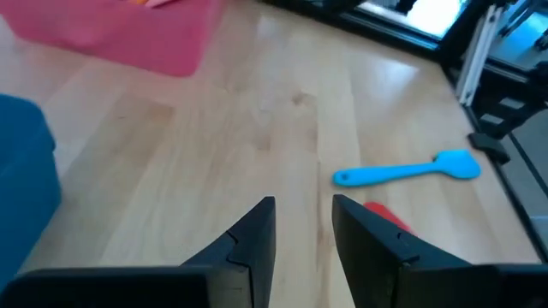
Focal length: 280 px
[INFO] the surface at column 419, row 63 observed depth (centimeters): 47.3
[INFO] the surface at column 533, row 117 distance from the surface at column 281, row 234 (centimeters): 63.1
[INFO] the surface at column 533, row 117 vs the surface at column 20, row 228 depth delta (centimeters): 41.1
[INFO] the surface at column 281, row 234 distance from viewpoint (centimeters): 21.0
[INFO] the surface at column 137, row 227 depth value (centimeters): 18.4
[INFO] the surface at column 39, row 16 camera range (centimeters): 23.9
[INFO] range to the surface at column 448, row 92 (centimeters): 43.6
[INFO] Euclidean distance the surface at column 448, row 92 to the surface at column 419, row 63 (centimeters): 7.4
